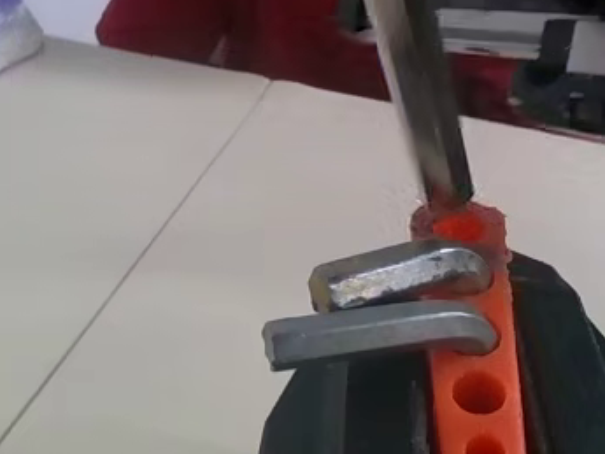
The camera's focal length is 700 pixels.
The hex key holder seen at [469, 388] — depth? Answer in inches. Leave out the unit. 2.6
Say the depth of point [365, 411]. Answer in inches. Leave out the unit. 2.6
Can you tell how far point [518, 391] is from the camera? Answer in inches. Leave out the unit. 2.5
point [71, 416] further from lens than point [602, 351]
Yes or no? Yes.
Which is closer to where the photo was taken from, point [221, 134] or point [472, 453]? point [472, 453]
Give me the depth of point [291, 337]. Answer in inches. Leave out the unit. 2.6
